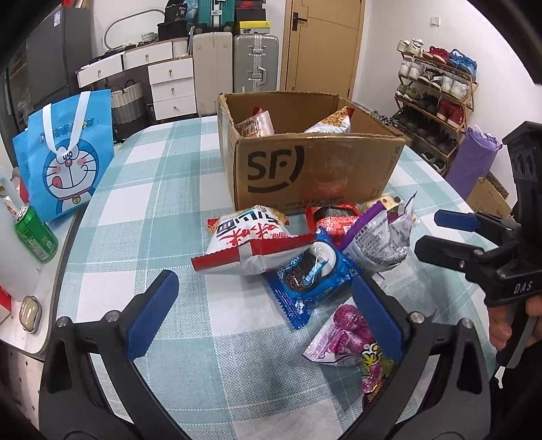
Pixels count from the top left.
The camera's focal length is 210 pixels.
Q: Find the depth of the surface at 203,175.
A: 11.7 inches
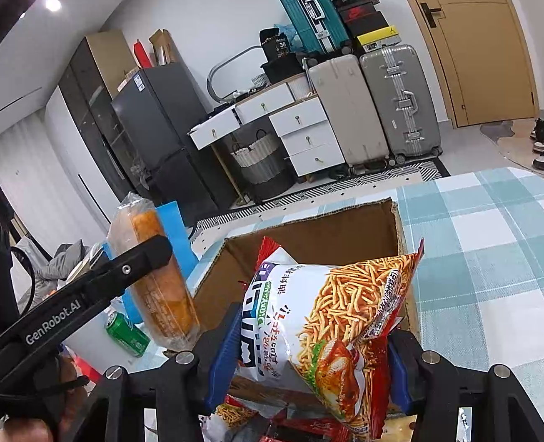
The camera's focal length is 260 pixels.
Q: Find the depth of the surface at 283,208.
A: 71.9 inches
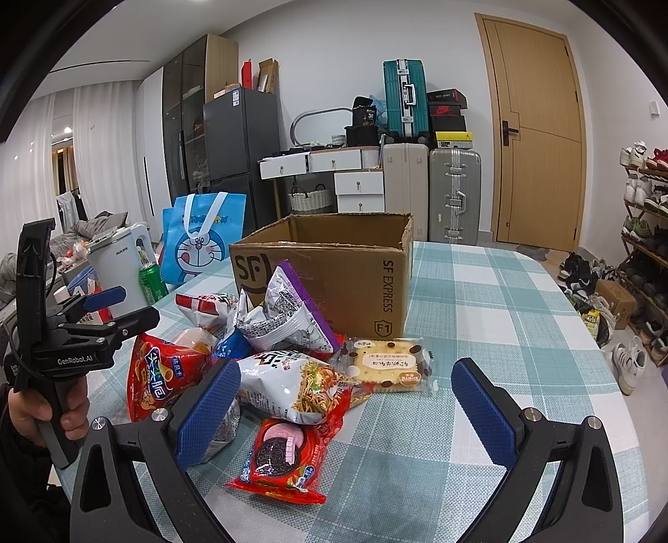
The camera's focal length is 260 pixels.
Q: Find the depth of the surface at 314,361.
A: 6.7 inches
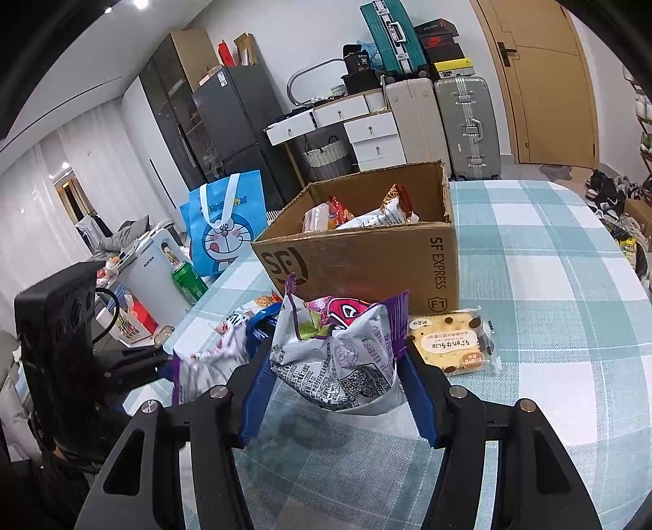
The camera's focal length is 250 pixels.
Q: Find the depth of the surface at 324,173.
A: 75.5 inches
